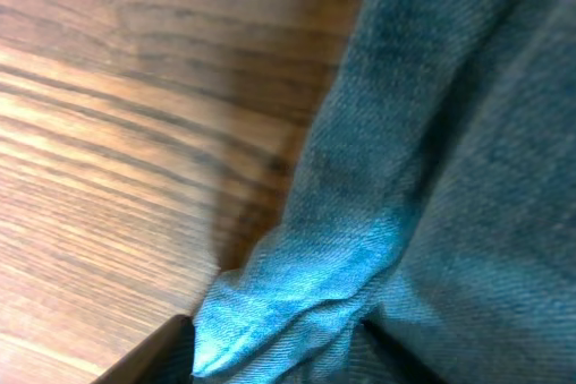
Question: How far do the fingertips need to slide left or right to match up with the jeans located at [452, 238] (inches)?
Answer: Right 1.3 in.

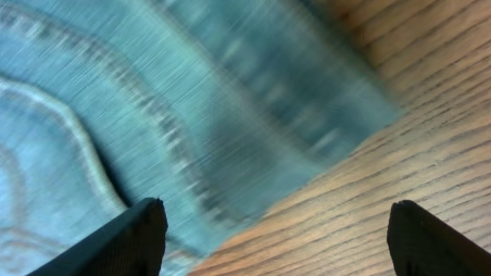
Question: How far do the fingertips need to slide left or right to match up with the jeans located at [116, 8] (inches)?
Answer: Left 3.2 in.

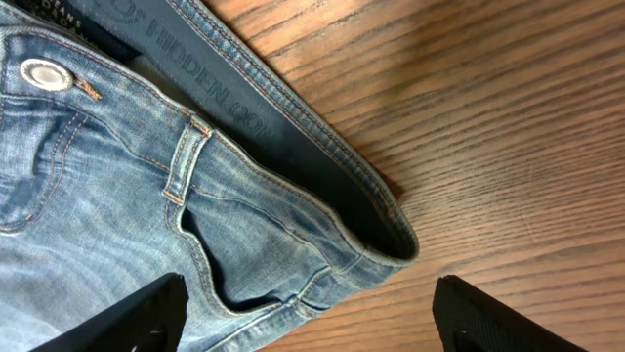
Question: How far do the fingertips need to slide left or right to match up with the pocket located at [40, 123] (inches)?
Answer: Left 5.6 in.

